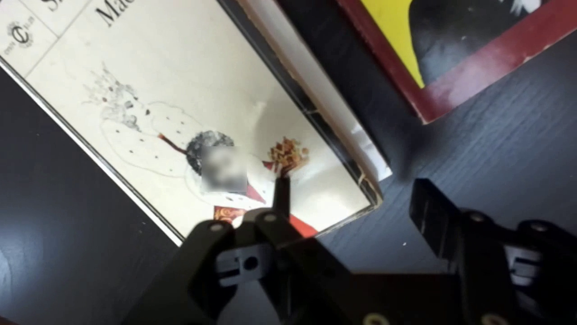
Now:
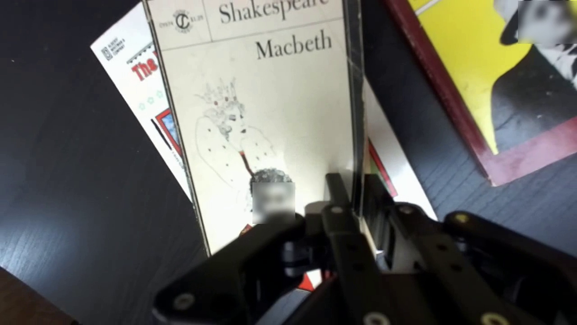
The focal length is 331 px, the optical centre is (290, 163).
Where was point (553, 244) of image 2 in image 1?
[495, 179]
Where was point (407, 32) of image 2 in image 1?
out of view
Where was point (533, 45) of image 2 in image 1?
out of view
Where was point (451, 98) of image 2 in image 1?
[367, 28]
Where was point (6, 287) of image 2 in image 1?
out of view
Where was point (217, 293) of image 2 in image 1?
on the gripper
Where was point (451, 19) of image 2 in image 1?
out of view
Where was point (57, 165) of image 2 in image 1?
out of view
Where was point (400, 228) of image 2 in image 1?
on the gripper
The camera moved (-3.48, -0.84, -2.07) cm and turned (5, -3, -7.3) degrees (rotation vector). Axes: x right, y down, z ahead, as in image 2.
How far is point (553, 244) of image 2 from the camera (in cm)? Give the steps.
In image 1: (495, 179)
Lens distortion: small
Without the rotation = (495, 179) rotated by (-5, 3, 7.3) degrees = (517, 238)
Parallax in x = 517 - 553 = -36 px
Pixels from centre = 517 - 290 = 227 px
Depth = (focal length × move right - pixels from centre × move ahead) / parallax = (331 × (-3.48) - 227 × (-2.07)) / (-36) = (-1151.88 - (-469.89)) / (-36) = -681.99 / (-36) = 18.9 cm
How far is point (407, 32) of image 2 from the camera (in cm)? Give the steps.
In image 1: out of view, so can't triangulate
Depth ≈ 16.9 cm
